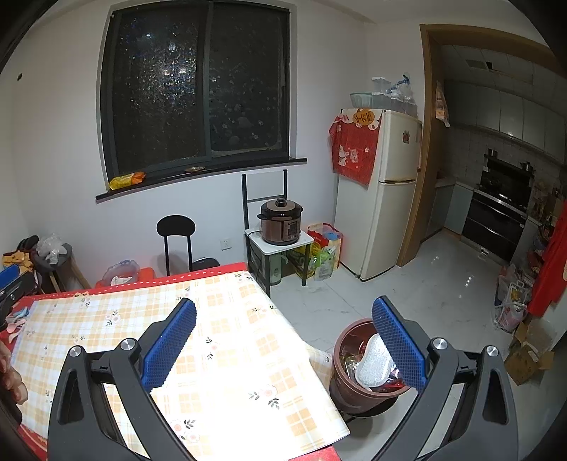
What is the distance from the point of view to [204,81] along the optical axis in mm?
1158

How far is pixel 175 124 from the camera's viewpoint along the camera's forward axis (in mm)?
1220

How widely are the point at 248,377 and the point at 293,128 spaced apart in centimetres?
166.2

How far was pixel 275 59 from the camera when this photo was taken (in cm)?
131.3

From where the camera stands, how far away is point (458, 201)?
7.405ft

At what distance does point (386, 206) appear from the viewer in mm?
1447

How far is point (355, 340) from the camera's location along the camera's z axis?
0.578m

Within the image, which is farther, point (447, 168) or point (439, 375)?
point (447, 168)

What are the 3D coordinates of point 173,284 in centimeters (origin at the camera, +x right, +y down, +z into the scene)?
(-37.0, 16.7, 66.7)

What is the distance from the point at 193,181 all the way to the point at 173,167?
20.1 centimetres

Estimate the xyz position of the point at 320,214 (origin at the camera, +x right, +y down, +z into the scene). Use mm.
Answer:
(359, -200, 2007)

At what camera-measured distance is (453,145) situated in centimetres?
240.9

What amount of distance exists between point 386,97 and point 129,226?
77.30 inches

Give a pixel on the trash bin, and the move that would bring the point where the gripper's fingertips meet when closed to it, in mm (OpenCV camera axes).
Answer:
[349, 390], offset (163, 341, 287)

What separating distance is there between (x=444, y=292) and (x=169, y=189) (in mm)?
2404

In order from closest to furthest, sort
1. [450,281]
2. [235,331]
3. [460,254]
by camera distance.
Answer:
[235,331]
[450,281]
[460,254]

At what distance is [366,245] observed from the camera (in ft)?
5.309

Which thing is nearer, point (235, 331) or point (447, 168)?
point (235, 331)
